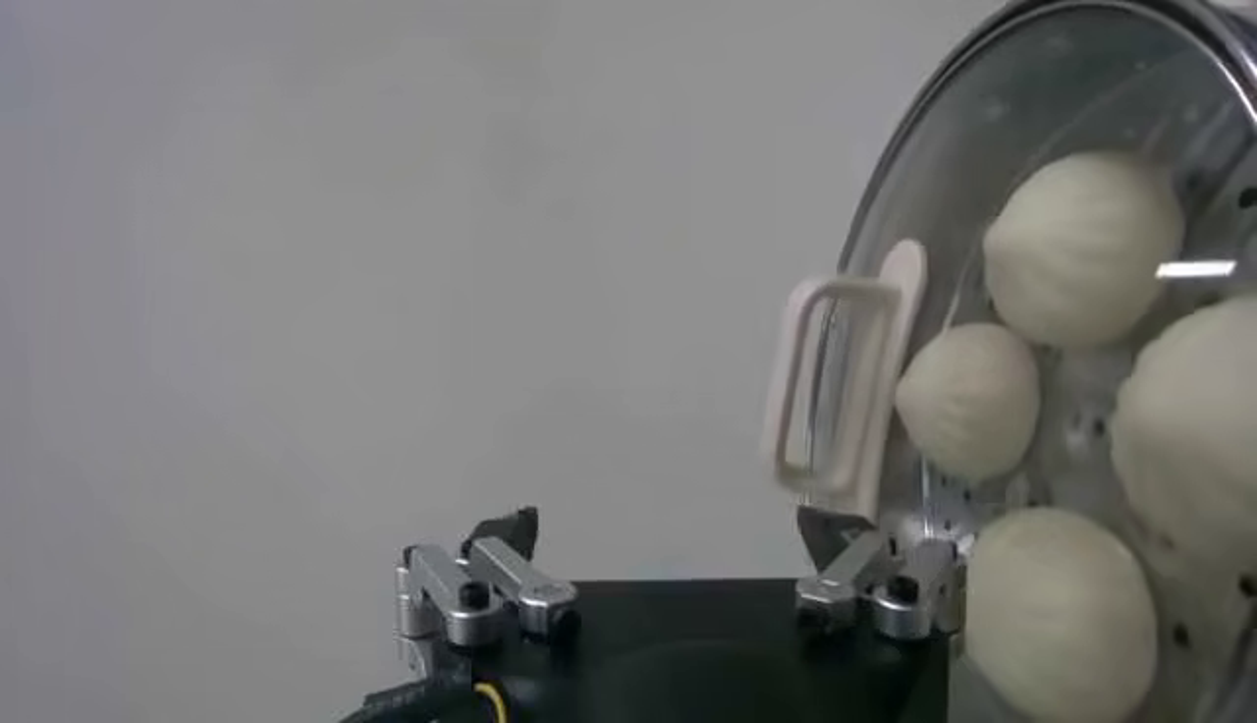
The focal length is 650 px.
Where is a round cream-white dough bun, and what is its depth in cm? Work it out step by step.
Pixel: (1085, 234)
Edges: (1010, 197), (1155, 294)
Size in pixels = √((1155 - 1010)² + (294 - 197)²) = 174 px
Actual size ≈ 6.4 cm
Depth = focal length × actual size / size in pixels = 650 × 6.4 / 174 = 23.9 cm
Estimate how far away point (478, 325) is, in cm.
59.2
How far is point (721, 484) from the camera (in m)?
0.606
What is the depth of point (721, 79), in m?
0.579
